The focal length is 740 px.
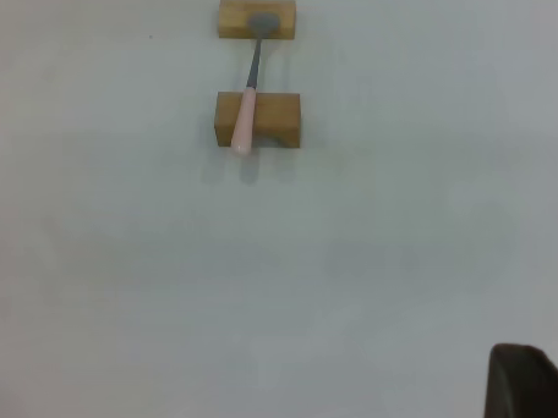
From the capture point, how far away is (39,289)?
19.74 inches

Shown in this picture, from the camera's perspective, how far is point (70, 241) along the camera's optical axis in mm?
518

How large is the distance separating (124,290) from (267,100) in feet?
0.56

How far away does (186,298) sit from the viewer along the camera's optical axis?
1.628 feet

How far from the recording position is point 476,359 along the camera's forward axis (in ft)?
1.55

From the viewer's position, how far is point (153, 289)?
19.68 inches

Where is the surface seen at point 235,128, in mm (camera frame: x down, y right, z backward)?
(-56, -30, -518)

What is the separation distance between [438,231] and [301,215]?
9.6cm

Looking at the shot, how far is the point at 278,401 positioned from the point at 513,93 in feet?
0.98

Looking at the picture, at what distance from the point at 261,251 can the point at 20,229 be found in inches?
6.62

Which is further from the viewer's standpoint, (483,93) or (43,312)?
(483,93)

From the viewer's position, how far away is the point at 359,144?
1.823ft

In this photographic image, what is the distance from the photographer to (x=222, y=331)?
0.48 m

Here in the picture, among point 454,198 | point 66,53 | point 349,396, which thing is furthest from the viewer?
point 66,53

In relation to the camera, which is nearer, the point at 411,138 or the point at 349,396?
the point at 349,396

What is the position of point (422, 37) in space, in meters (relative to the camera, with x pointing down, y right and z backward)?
(-0.141, 0.118, -0.607)

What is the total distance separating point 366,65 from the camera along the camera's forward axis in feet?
1.95

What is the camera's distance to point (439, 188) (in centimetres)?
53.6

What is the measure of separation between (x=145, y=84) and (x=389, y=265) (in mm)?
240

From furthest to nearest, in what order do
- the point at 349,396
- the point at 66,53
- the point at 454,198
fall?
the point at 66,53 → the point at 454,198 → the point at 349,396

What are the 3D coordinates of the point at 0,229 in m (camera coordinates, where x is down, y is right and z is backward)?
(0.014, -0.193, -0.523)

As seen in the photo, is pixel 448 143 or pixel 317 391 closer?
pixel 317 391

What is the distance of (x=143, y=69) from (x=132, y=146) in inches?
2.94
